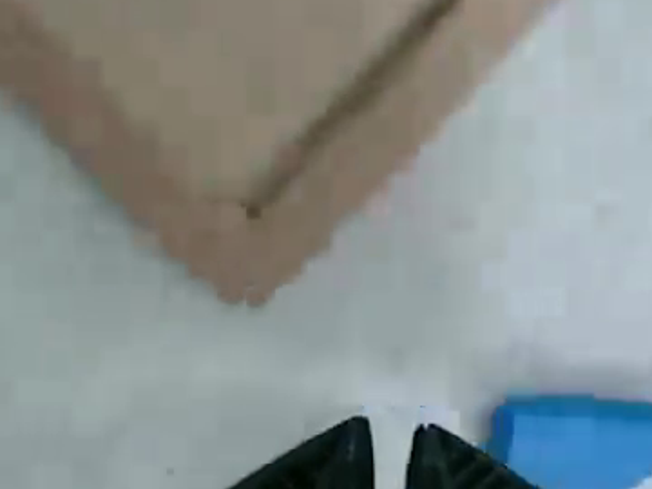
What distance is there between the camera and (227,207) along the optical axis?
0.418 feet

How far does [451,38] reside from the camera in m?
0.123

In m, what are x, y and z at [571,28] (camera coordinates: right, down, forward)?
(0.037, -0.033, 0.124)

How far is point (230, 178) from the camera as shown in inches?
5.10

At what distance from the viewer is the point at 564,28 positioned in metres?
0.124

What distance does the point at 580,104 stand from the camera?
12.5cm

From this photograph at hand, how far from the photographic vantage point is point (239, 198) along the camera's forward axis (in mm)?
129

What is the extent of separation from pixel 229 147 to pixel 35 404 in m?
0.054

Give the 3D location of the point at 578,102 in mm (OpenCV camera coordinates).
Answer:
(39, -22, 125)

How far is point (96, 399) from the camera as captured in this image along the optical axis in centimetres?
13.9

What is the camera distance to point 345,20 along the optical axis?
125mm

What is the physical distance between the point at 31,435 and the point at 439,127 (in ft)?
0.278

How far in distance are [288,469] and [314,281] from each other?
0.034m

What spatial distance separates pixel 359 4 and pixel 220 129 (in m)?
0.028

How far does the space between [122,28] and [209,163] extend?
0.074 ft

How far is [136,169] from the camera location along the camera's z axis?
4.96 inches

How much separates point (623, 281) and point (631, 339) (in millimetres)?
10

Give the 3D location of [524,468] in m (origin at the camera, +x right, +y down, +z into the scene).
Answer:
(0.031, 0.035, 0.124)
